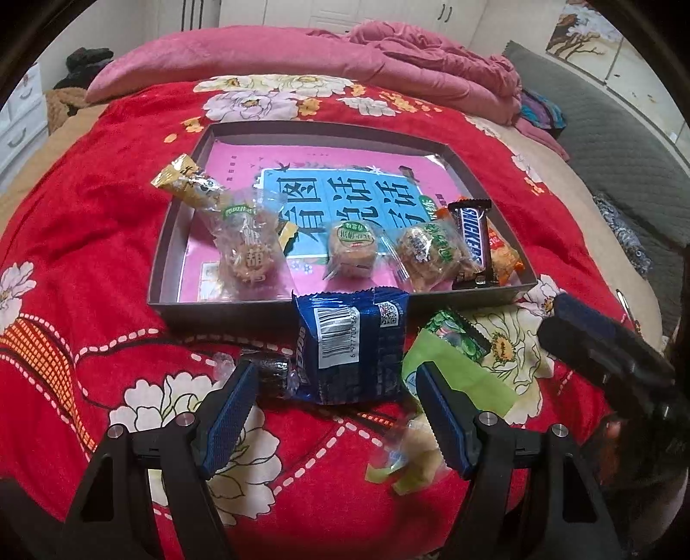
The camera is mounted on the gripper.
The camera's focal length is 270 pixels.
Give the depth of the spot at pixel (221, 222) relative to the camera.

145 millimetres.

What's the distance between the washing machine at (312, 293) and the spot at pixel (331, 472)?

No washing machine in view, so I can't say.

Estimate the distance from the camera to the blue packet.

130 millimetres.

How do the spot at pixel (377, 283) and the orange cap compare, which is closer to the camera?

No orange cap in view, so I can't say.

